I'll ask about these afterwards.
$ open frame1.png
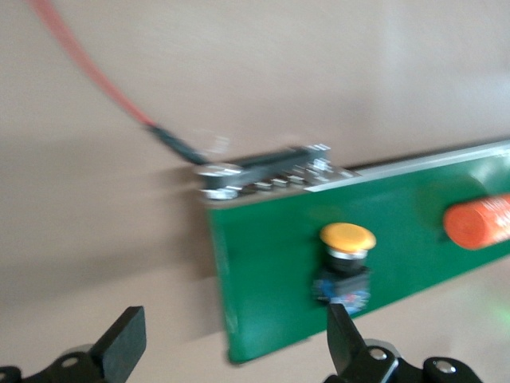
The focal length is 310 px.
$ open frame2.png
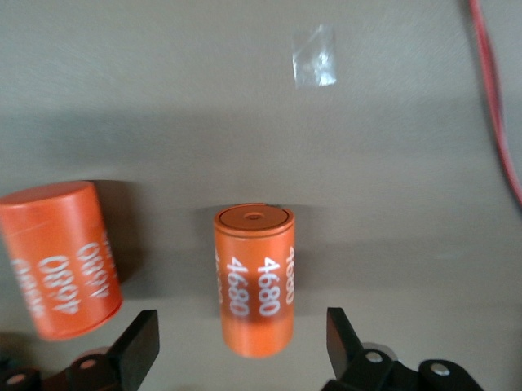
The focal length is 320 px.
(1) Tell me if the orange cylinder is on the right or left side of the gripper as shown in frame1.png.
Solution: right
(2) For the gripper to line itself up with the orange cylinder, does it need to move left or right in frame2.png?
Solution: left
